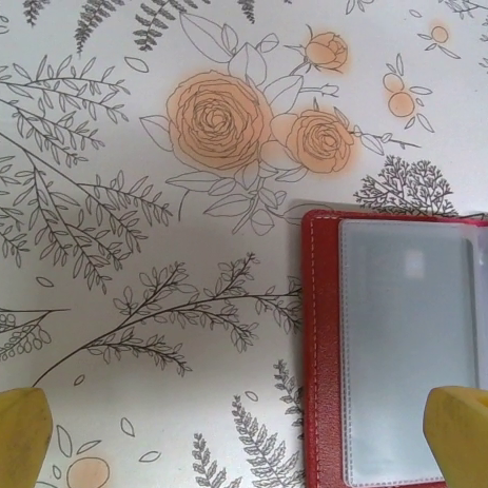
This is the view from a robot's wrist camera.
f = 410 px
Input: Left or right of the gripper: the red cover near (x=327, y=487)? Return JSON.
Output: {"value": "right"}
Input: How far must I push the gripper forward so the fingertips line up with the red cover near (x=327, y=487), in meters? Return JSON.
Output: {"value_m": 0.024}
